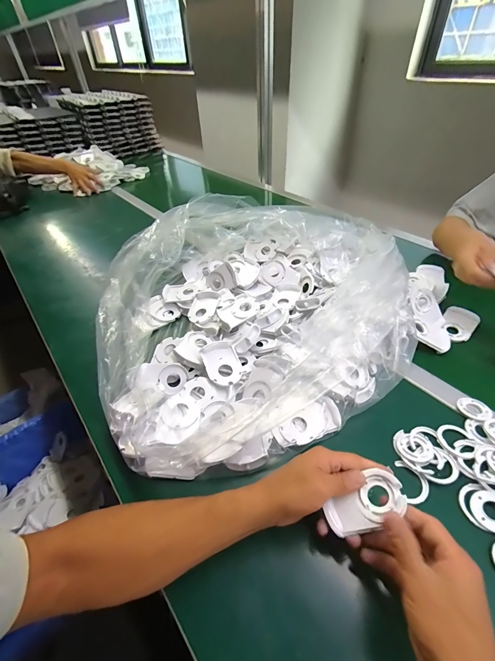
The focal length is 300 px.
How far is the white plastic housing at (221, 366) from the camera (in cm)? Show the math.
Opposite edges: (213, 342), (230, 384)
True size ≈ 7.6 cm
Size in pixels = √((230 − 213)² + (384 − 342)²) = 45 px
Distance = focal length × true size / size in pixels = 300 × 7.6 / 45 = 50.7 cm
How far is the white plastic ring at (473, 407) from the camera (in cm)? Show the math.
Opposite edges: (456, 401), (493, 417)
True size ≈ 6.0 cm
Size in pixels = √((493 − 456)² + (417 − 401)²) = 40 px
Distance = focal length × true size / size in pixels = 300 × 6.0 / 40 = 45.0 cm
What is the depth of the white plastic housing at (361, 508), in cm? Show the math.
Opposite edges: (327, 522), (400, 483)
True size ≈ 8.9 cm
Size in pixels = √((400 − 327)² + (522 − 483)²) = 83 px
Distance = focal length × true size / size in pixels = 300 × 8.9 / 83 = 32.2 cm
